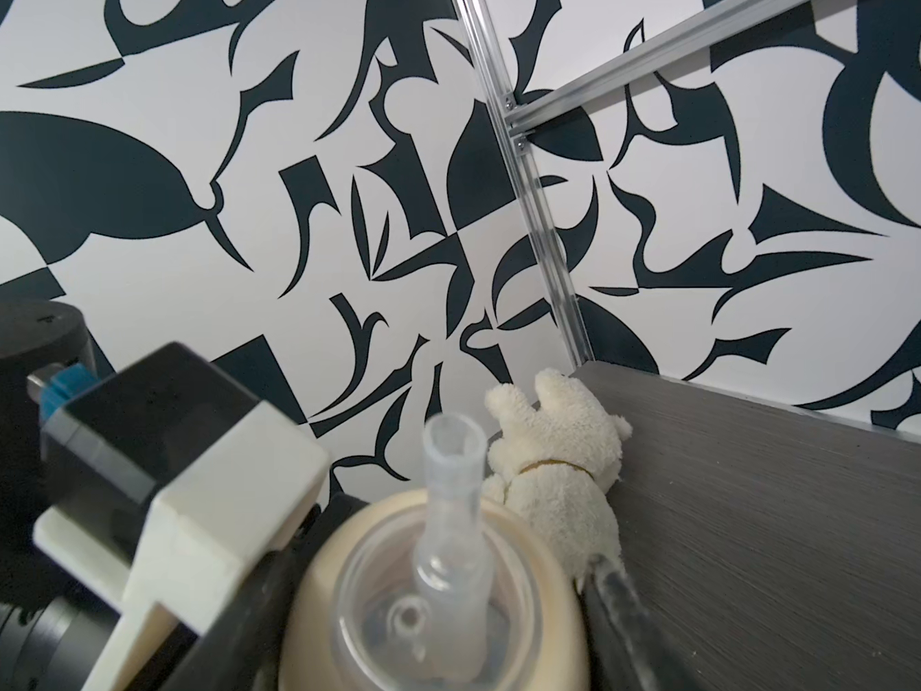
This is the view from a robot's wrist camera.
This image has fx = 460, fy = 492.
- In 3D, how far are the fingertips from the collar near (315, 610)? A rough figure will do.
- 0.03 meters
